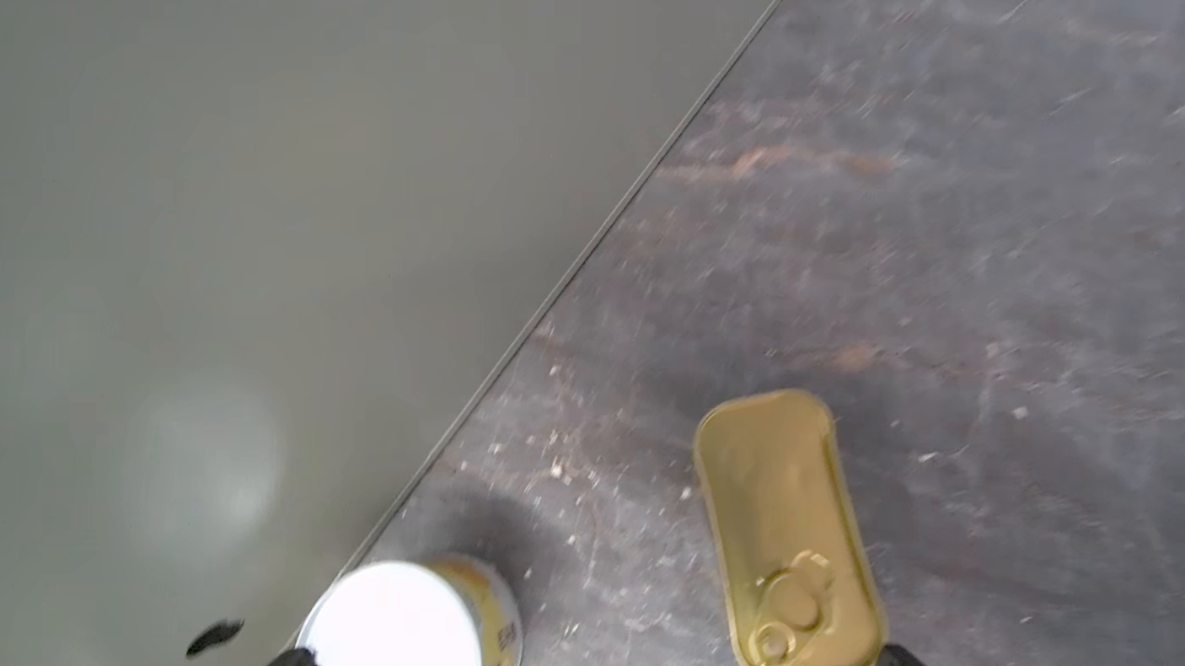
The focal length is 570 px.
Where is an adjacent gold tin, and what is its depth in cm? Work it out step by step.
Pixel: (807, 625)
Opposite edges: (718, 554), (856, 526)
Span in pixels = sqrt((856 - 718)^2 + (554 - 526)^2) = 141 px
Physical span ≈ 5.4 cm
Depth = focal length * physical span / span in pixels = 570 * 5.4 / 141 = 21.8 cm
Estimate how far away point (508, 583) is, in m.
0.27
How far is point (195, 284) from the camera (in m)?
0.13
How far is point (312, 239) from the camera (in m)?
0.15
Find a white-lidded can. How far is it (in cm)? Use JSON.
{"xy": [415, 635], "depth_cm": 21.4}
